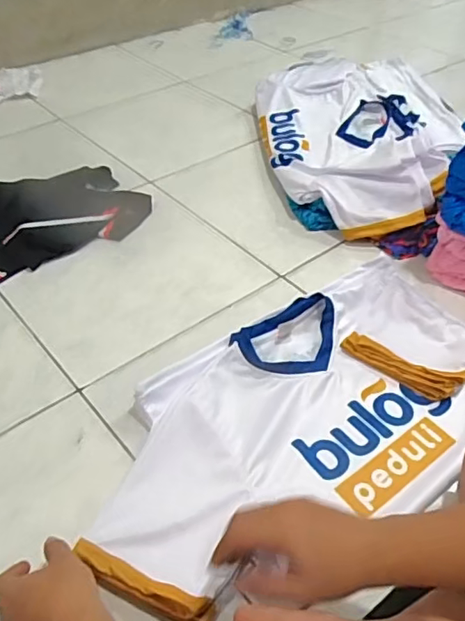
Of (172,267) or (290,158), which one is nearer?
(172,267)

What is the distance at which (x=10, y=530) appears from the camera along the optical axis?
591 millimetres

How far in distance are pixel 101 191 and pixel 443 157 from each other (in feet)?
2.158

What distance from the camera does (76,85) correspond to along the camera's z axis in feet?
5.238

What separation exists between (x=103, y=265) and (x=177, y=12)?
144.8 centimetres

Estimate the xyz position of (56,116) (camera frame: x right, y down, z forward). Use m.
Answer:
(-0.478, -0.522, 1.456)

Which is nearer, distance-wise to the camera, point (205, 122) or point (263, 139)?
point (263, 139)

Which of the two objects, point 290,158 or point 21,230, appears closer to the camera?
point 21,230

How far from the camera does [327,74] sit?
140.5 cm

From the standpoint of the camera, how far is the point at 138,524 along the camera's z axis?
0.589 meters

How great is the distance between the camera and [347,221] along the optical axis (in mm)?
1030

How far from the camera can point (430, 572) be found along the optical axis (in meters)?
0.422

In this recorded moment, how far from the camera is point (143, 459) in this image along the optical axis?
2.112 ft

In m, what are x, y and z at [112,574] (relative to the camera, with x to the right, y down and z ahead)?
(-0.127, 0.278, 0.556)

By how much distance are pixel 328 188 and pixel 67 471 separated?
2.270ft

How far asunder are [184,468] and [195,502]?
0.043 meters

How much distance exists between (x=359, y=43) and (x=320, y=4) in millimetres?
439

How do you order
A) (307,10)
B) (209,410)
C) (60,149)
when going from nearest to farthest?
1. (209,410)
2. (60,149)
3. (307,10)

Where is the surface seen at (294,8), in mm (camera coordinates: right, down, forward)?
(246, -1213, 2212)

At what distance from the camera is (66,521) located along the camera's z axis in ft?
1.954

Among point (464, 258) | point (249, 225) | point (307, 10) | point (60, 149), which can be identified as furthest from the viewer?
point (307, 10)

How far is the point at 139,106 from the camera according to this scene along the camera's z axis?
1455mm

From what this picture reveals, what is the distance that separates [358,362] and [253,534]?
1.274ft
